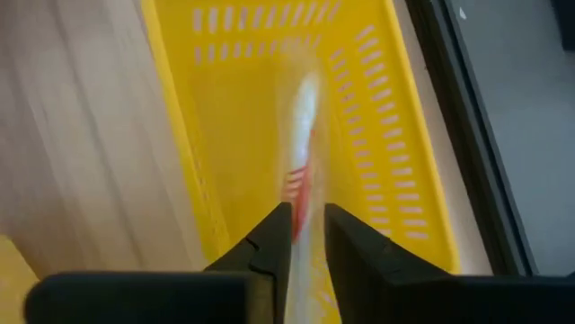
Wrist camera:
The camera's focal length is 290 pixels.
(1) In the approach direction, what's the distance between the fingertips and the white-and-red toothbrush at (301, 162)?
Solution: Approx. 4.2 cm
